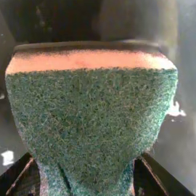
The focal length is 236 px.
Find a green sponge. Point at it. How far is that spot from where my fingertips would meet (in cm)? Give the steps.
Where the fingertips would meet: pixel (85, 163), depth ≈ 9.5 cm
Green sponge: pixel (92, 115), depth ≈ 7.6 cm
Ahead = object depth − fingertip depth = 7.6 − 9.5 = -1.9 cm
Right of the fingertips ≈ 0.2 cm
Down from the fingertips ≈ -2.3 cm
Total distance = √(ahead² + right² + down²) = √((-1.9)² + 0.2² + (-2.3)²) = 3.0 cm
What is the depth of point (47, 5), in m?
0.088
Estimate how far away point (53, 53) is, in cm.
7.9
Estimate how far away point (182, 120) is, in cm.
11.1
